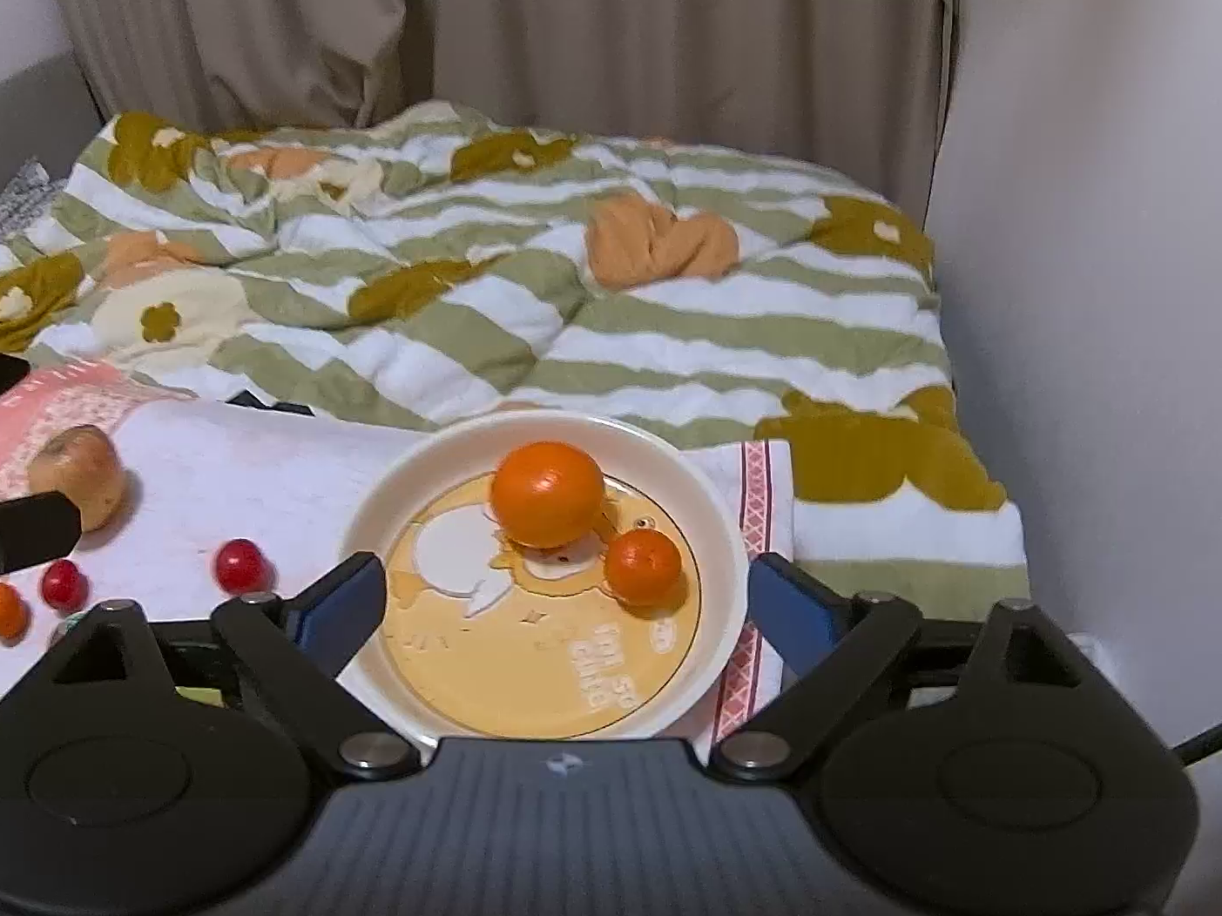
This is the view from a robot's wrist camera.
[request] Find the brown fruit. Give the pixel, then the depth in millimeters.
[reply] x=78, y=478, 319 mm
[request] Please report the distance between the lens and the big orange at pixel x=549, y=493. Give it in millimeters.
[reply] About 313 mm.
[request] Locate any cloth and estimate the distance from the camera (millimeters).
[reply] x=273, y=473, 384 mm
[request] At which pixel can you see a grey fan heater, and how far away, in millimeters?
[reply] This photo doesn't show any grey fan heater.
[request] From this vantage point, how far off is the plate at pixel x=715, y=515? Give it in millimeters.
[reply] That's 314 mm.
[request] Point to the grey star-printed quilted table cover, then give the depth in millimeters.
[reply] I'd need a view that shows the grey star-printed quilted table cover, and this one doesn't.
